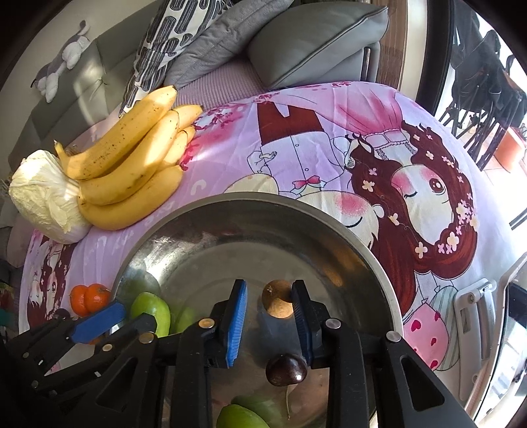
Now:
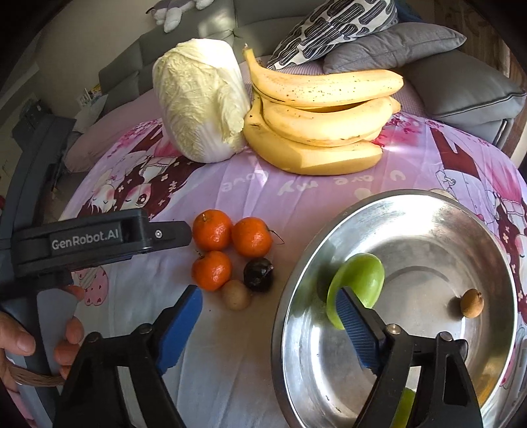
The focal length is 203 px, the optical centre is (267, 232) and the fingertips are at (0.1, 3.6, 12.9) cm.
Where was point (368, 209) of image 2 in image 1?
[141, 250]
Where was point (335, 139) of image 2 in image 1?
[124, 191]
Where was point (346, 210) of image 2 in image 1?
[125, 260]
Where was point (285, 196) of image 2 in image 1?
[115, 254]
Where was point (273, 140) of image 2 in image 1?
[95, 211]
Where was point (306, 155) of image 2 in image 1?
[115, 213]
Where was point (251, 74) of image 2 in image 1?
[64, 167]
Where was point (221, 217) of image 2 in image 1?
[81, 290]
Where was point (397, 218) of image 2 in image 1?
[179, 241]
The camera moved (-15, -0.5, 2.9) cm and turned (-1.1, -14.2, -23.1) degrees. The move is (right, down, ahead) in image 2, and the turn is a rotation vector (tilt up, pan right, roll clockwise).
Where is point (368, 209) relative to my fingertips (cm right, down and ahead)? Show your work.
In image 1: (141, 250)
Lens distortion: too large to triangulate
Depth ~ 14.8 cm
Right of the camera ~ 8.1 cm
Down from the camera ~ -1.8 cm
From the fingertips = (right, down, depth) - fingertips = (8.1, -1.8, 14.8) - (0.1, 3.6, 12.9) = (8.0, -5.4, 1.9) cm
Between the fingers? no
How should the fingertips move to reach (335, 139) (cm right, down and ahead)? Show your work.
In image 1: (124, 191)
Lens distortion: too large to triangulate
Depth ~ 18.3 cm
Right of the camera ~ 6.9 cm
Down from the camera ~ -9.4 cm
From the fingertips = (right, down, depth) - fingertips = (6.9, -9.4, 18.3) - (0.1, 3.6, 12.9) = (6.8, -13.0, 5.4) cm
Between the fingers? no
